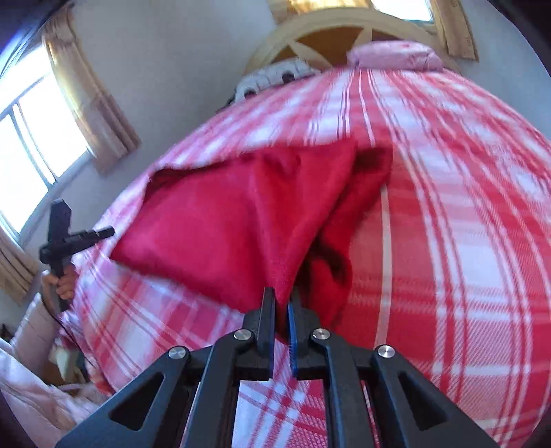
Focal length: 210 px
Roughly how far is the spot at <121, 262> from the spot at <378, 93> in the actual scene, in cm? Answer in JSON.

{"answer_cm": 65.4}

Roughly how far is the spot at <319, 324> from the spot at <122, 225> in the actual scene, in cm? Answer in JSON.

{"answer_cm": 49.9}

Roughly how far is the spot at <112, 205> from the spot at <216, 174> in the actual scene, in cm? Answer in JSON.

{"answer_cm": 62.8}

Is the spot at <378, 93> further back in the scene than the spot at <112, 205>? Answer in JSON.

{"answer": false}

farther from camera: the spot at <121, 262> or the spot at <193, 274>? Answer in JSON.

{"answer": "spot at <121, 262>"}

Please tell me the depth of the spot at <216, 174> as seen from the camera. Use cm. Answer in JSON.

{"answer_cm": 26.6}

